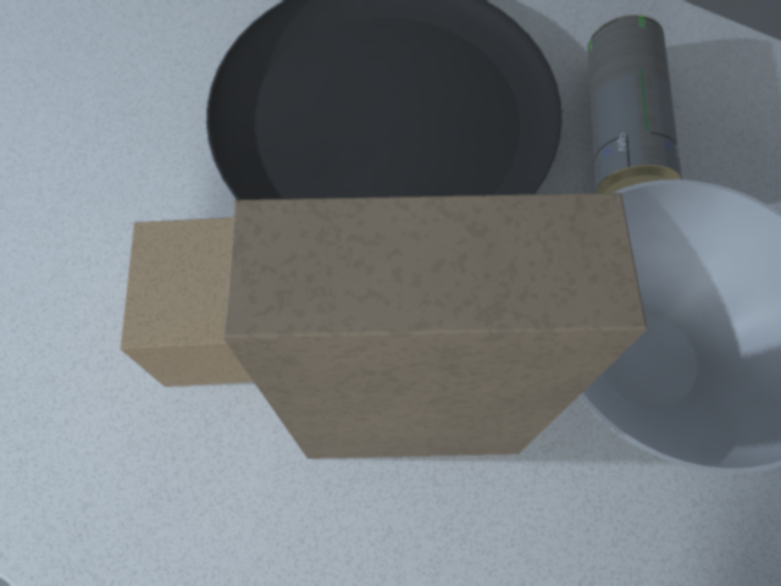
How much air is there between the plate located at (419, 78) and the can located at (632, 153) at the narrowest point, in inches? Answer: 0.8
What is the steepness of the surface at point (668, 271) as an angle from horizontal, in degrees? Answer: 55
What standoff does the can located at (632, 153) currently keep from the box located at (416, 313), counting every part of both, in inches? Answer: 5.3
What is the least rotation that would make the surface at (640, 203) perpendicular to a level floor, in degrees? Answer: 23
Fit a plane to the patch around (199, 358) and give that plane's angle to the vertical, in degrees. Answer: 0
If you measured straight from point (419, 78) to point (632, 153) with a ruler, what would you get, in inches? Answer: 6.8
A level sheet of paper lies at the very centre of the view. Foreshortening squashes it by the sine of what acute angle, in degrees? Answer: 67
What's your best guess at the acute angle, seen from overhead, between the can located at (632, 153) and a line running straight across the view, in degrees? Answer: 86
